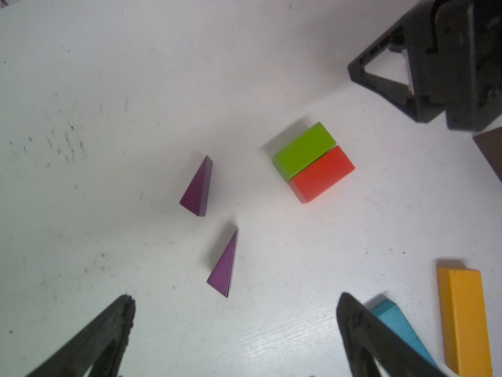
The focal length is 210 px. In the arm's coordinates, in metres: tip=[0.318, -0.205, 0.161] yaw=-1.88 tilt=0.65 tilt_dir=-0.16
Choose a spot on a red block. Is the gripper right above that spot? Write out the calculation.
Red block: pixel (333, 165)
Where the gripper would land: (250, 256)
Gap right in the picture: about 0.089 m
Gap up in the picture: about 0.089 m
Picture right, in the arm's axes = (cos(yaw), sin(yaw)) = (cos(-1.88), sin(-1.88)) = (-0.304, -0.953)
Picture up, in the arm's axes = (-sin(yaw), cos(yaw)) = (0.953, -0.304)
Move = gap right * picture right + gap up * picture up = 0.089 * (-0.304, -0.953) + 0.089 * (0.953, -0.304) = (0.058, -0.112) m
New position = tip + move = (0.318, -0.205) + (0.058, -0.112) = (0.376, -0.317) m
Distance to move = sqrt(0.058^2 + (-0.112)^2) = 0.126 m
Lined up (within 0.02 m)? 0.126 >= 0.02, so no
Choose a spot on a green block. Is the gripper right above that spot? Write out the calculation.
Green block: pixel (315, 143)
Where the gripper would land: (250, 256)
Gap right in the picture: about 0.071 m
Gap up in the picture: about 0.112 m
Picture right, in the arm's axes = (cos(yaw), sin(yaw)) = (cos(-1.88), sin(-1.88)) = (-0.304, -0.953)
Picture up, in the arm's axes = (-sin(yaw), cos(yaw)) = (0.953, -0.304)
Move = gap right * picture right + gap up * picture up = 0.071 * (-0.304, -0.953) + 0.112 * (0.953, -0.304) = (0.085, -0.102) m
New position = tip + move = (0.318, -0.205) + (0.085, -0.102) = (0.403, -0.307) m
Distance to move = sqrt(0.085^2 + (-0.102)^2) = 0.133 m
Lined up (within 0.02 m)? 0.133 >= 0.02, so no
